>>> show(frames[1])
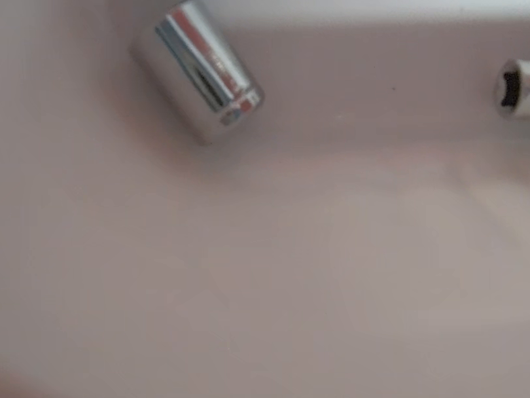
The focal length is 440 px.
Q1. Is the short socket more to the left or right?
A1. Left

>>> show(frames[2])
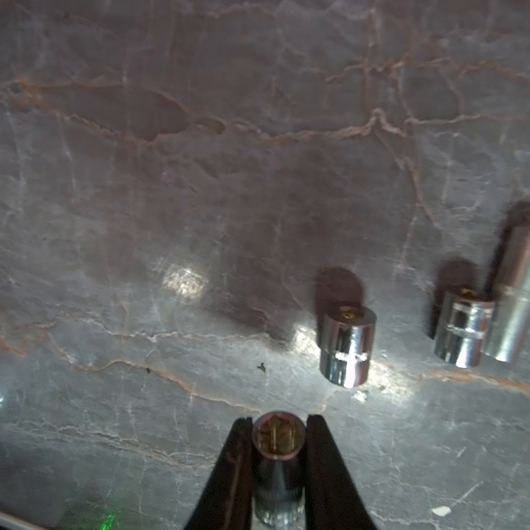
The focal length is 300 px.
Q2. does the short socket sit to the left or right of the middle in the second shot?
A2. Right

